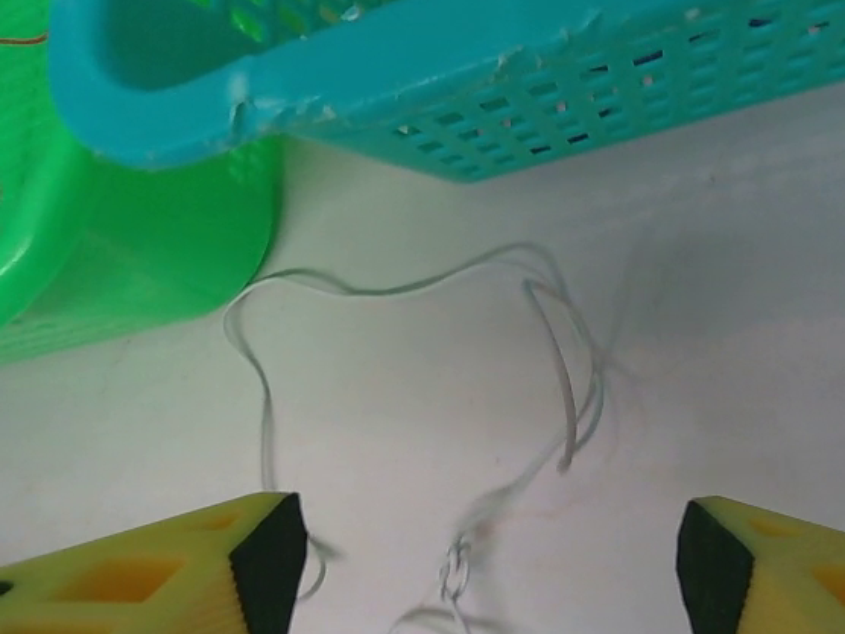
forward reach from the jaw tips to the green basket at pixel 113,250 ... 0.071 m.
fingertip-to-teal basket at pixel 538,53 distance ... 0.069 m.
offset from gripper axis to the green basket at pixel 113,250 ... Left 0.096 m; up 0.019 m.
